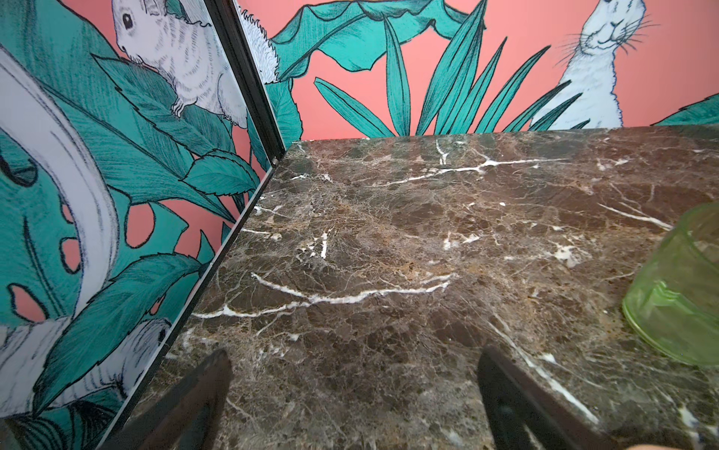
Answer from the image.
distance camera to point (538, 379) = 199 mm.
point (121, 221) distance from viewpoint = 266 mm.
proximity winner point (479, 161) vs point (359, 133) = Point (479, 161).
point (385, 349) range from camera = 229 mm.
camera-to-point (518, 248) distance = 279 mm.
